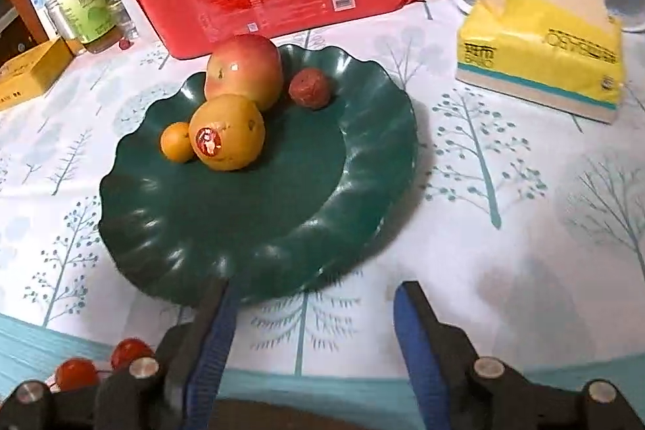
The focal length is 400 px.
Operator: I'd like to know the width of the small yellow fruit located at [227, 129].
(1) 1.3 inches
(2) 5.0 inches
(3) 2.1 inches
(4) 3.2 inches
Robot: (3) 2.1 inches
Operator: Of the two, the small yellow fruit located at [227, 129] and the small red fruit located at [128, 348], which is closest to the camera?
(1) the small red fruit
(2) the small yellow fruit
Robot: (1) the small red fruit
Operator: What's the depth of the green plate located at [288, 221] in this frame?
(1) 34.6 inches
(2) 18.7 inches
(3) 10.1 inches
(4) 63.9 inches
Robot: (3) 10.1 inches
